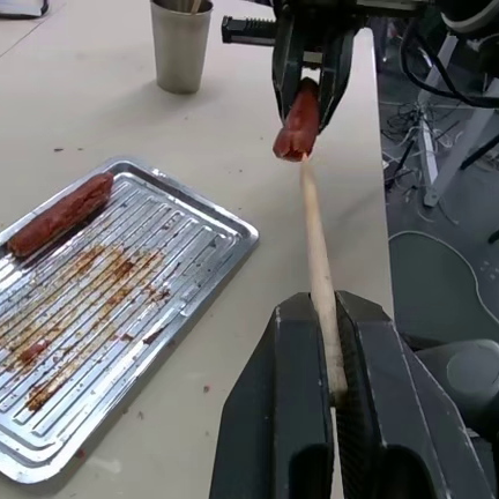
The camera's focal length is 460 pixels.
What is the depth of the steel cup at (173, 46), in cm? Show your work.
True size ≈ 4.9 cm
Endpoints: (154, 46), (206, 46)
Apparent size = 206 - 154 = 52 px
Depth = focal length · true size / apparent size = 460 · 4.9 / 52 = 43.3 cm
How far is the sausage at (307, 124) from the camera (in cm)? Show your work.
True size ≈ 1.6 cm
Endpoints: (288, 115), (319, 129)
Apparent size = √((319 - 288)² + (129 - 115)²) = 34 px
Depth = focal length · true size / apparent size = 460 · 1.6 / 34 = 21.6 cm
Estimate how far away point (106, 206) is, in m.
0.342
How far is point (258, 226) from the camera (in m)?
0.368
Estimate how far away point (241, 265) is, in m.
0.338
